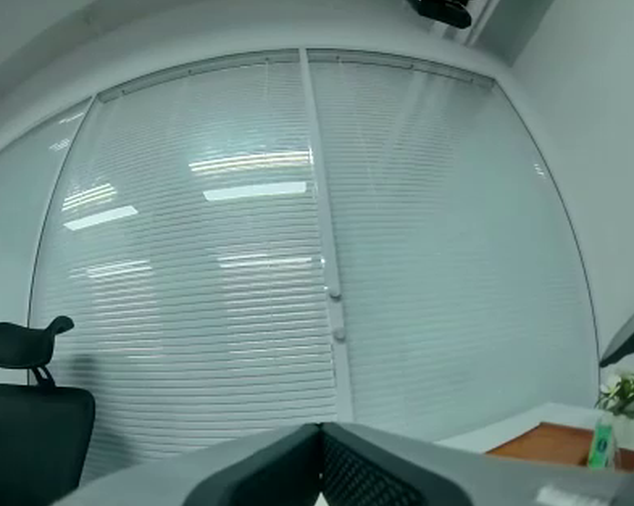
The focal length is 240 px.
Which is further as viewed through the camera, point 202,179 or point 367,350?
point 202,179

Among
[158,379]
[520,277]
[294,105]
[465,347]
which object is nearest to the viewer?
[158,379]

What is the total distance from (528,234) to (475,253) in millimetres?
289

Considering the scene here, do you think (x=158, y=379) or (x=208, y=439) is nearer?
(x=208, y=439)

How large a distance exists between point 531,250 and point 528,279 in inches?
4.60

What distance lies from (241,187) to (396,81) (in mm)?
833

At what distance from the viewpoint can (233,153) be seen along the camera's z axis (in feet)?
2.503

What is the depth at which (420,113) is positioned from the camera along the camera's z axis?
0.895 metres

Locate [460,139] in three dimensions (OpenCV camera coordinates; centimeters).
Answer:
(55.6, -46.0, 86.5)

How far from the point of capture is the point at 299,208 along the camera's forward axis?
2.299 feet

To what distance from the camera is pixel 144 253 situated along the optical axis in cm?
63.1

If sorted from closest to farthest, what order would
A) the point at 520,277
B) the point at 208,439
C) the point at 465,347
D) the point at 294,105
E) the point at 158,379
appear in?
1. the point at 208,439
2. the point at 158,379
3. the point at 465,347
4. the point at 520,277
5. the point at 294,105

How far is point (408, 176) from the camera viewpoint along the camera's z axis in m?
0.775

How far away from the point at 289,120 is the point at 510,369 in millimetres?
1092

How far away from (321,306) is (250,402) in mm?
303

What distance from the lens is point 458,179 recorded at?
2.592 feet

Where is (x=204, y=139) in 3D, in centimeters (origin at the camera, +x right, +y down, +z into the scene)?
(-38.5, -40.7, 78.4)

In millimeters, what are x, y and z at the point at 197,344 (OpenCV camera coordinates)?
(-310, 229, 557)

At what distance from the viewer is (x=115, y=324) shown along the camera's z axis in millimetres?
555

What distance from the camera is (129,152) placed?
764mm

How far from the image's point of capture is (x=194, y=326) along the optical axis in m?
0.572

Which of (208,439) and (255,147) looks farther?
(255,147)

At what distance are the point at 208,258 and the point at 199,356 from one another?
267 millimetres
